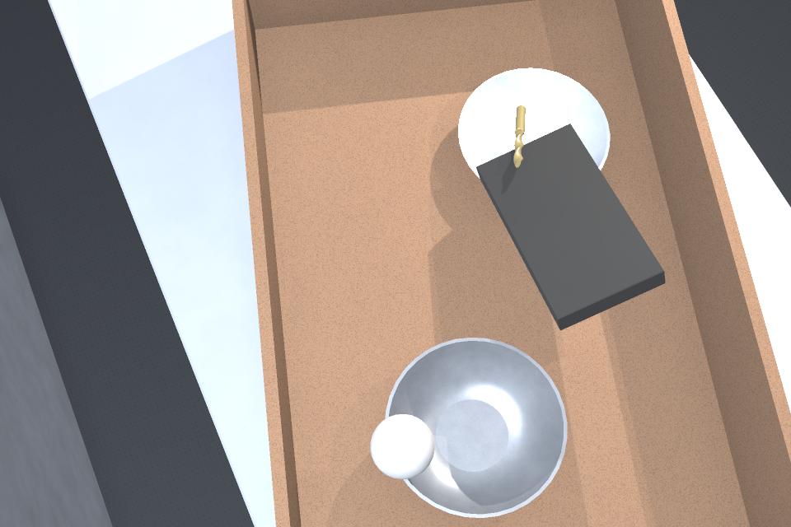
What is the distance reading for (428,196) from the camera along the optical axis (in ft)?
3.15

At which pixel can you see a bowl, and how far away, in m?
(483, 426), 0.874 m

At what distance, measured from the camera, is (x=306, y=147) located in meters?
0.98

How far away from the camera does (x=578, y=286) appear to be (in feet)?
2.71

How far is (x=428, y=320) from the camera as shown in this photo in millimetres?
914

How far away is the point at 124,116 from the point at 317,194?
0.21 meters

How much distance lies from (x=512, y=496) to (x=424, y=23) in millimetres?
496

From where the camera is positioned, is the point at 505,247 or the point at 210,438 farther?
the point at 210,438

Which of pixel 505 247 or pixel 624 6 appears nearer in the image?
pixel 505 247

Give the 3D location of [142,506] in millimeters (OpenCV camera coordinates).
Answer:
(-423, 408, 1664)

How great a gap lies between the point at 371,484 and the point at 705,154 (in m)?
0.40

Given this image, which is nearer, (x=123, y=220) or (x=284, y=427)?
(x=284, y=427)

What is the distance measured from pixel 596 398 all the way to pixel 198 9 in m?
0.57

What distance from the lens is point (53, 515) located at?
4.345 ft

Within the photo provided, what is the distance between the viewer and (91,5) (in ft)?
3.43

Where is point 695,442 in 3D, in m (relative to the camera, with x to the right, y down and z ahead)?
(0.264, 0.158, 0.874)

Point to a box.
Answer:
[569,227]

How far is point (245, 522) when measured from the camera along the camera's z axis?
5.431ft

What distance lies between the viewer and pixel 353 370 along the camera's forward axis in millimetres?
896
